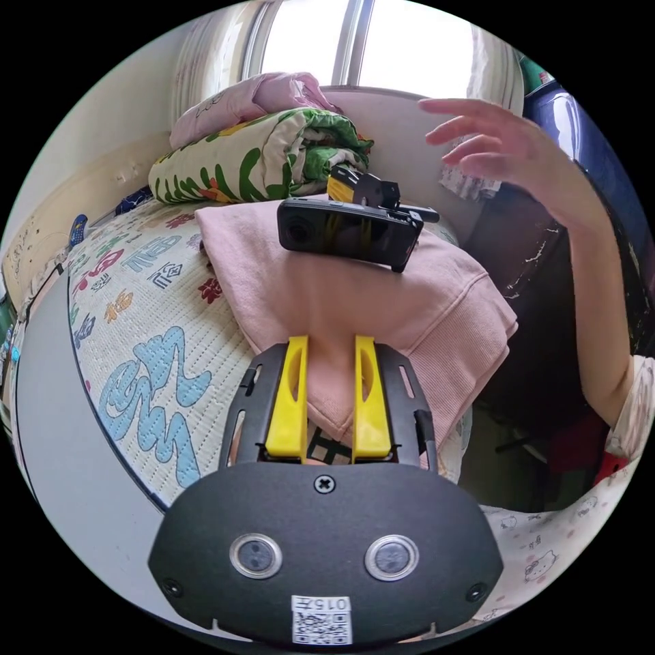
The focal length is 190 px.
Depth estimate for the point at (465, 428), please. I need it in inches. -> 7.9 inches
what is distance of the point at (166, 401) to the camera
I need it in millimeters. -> 149 millimeters
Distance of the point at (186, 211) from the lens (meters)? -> 0.503 meters
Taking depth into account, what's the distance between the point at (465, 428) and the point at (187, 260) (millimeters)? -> 532 millimeters
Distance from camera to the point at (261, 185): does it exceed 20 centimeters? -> yes
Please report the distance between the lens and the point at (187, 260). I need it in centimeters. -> 29.1 centimeters
